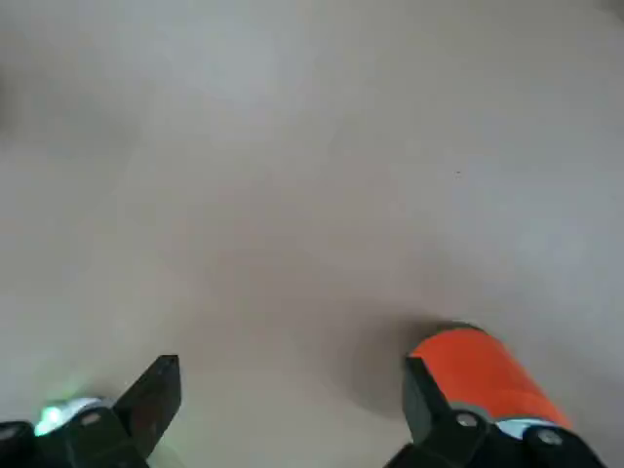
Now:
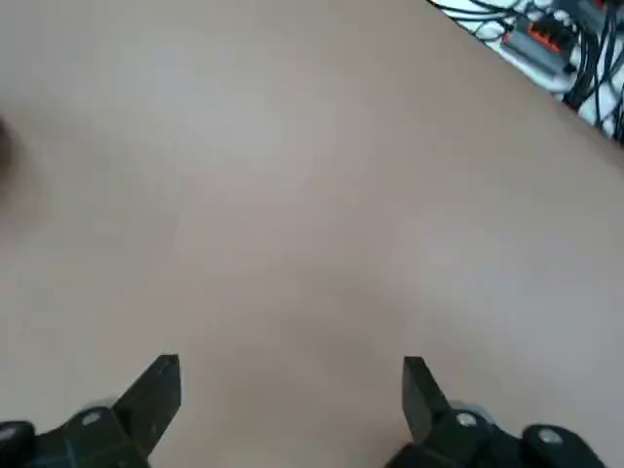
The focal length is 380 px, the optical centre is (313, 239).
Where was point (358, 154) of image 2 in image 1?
[323, 21]
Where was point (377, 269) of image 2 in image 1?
[338, 155]
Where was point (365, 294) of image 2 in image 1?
[324, 182]
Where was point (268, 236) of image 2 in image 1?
[224, 112]
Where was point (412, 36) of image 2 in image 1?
out of view
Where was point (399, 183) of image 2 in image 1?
[367, 58]
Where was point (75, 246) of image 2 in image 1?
[28, 112]
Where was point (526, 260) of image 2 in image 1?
[504, 155]
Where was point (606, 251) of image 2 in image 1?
[599, 150]
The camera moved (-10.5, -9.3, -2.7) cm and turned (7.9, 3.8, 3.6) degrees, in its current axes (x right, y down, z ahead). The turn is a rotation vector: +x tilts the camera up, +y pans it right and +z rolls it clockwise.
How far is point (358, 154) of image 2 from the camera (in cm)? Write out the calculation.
Match in image 1: (323, 21)
Lens distortion: small
Without the rotation = (323, 21) rotated by (-7.9, -3.8, -3.6) degrees = (287, 86)
Parallax in x = 287 - 358 = -71 px
Pixels from centre = 287 - 313 = -26 px
Depth = (focal length · move right - pixels from centre · move ahead) / parallax = (380 · (-10.5) - (-26) · (-2.7)) / (-71) = (-3990 - 70.2) / (-71) = -4060.2 / (-71) = 57.2 cm
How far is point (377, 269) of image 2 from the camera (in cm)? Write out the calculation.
Match in image 1: (338, 155)
Lens distortion: small
Without the rotation = (338, 155) rotated by (-7.9, -3.8, -3.6) degrees = (309, 208)
Parallax in x = 309 - 377 = -68 px
Pixels from centre = 309 - 313 = -4 px
Depth = (focal length · move right - pixels from centre · move ahead) / parallax = (380 · (-10.5) - (-4) · (-2.7)) / (-68) = (-3990 - 10.8) / (-68) = -4000.8 / (-68) = 58.8 cm
